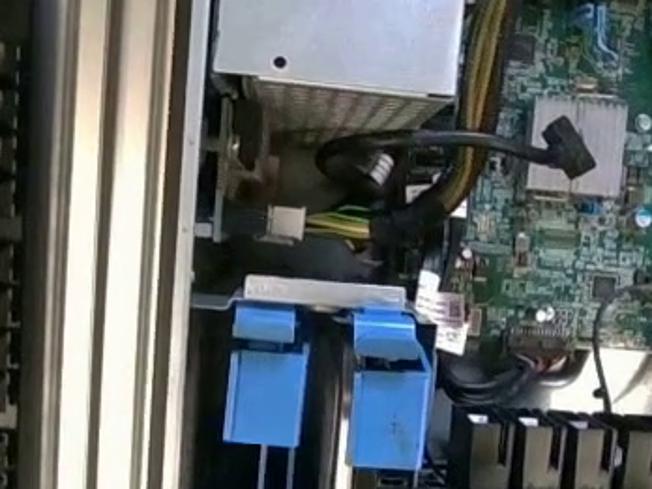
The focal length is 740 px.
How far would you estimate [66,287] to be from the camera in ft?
1.163

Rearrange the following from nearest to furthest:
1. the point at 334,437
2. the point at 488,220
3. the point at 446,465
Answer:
the point at 334,437, the point at 446,465, the point at 488,220

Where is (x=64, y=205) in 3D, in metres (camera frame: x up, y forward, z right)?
(0.018, 0.354, -0.123)

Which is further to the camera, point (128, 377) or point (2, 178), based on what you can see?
point (128, 377)

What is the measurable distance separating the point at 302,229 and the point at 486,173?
0.124 m

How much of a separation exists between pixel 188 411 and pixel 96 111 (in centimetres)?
20.2

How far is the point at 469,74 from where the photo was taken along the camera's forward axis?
0.262 metres

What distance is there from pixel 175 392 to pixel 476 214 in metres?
0.199

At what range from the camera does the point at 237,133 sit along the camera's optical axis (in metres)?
0.224

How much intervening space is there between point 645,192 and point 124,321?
257 mm

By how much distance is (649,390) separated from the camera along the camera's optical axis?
36.6cm

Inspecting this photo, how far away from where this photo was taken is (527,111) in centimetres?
34.4

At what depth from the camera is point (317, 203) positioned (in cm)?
34.4

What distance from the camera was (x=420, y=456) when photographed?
0.671 ft

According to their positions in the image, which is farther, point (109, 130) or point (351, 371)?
point (109, 130)

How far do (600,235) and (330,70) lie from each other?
0.684ft

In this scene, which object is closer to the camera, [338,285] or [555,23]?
[338,285]

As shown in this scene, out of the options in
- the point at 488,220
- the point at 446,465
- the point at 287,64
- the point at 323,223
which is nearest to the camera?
the point at 287,64

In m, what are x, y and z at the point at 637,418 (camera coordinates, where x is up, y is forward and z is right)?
(-0.073, 0.300, 0.131)

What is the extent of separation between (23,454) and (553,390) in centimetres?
26.2

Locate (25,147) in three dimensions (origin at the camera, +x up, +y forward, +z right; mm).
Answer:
(42, 331, -132)

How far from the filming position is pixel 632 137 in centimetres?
34.8

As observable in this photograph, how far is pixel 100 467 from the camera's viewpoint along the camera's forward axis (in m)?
0.356
